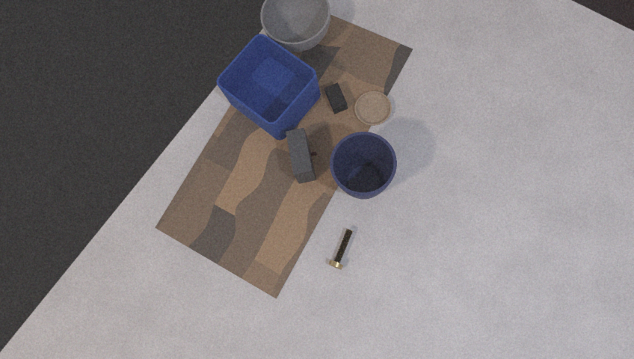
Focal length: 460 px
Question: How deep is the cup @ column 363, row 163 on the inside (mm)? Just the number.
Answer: 85

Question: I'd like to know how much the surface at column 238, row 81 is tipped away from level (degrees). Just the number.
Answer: 89

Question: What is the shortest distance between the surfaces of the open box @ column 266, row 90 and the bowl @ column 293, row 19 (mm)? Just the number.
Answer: 5

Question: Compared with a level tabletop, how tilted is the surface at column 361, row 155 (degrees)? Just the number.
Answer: 79

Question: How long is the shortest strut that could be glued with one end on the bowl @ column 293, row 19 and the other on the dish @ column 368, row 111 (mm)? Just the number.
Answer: 98

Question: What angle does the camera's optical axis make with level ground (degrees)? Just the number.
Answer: 74

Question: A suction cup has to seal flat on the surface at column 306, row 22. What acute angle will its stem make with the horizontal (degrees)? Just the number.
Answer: 90

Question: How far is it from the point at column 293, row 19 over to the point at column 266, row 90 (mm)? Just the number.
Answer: 121

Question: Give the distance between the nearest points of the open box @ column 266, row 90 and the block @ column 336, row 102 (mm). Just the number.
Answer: 7

